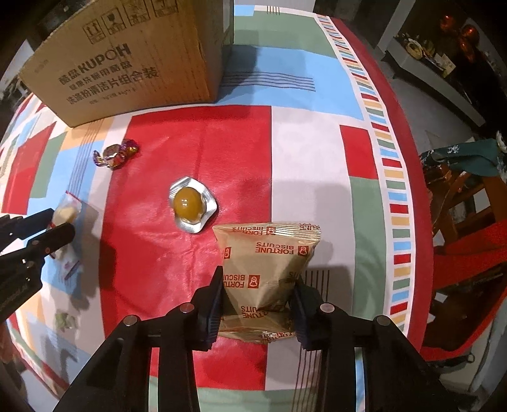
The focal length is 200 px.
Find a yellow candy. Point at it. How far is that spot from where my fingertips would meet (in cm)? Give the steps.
Where the fingertips would meet: at (258, 272), depth ≈ 12.9 cm
Yellow candy: at (187, 203), depth ≈ 13.6 cm
Ahead = object depth - fingertip depth = 13.6 - 12.9 = 0.7 cm
Right of the fingertips ≈ -5.1 cm
Down from the fingertips ≈ -4.7 cm
Total distance = √(ahead² + right² + down²) = √(0.7² + (-5.1)² + (-4.7)²) = 7.0 cm
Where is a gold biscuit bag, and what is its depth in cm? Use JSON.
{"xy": [265, 258], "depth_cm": 9.7}
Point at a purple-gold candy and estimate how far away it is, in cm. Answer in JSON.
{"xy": [115, 155], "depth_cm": 14.2}
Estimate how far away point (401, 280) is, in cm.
14.3
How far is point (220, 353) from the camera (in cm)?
12.8
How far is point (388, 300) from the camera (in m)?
0.14
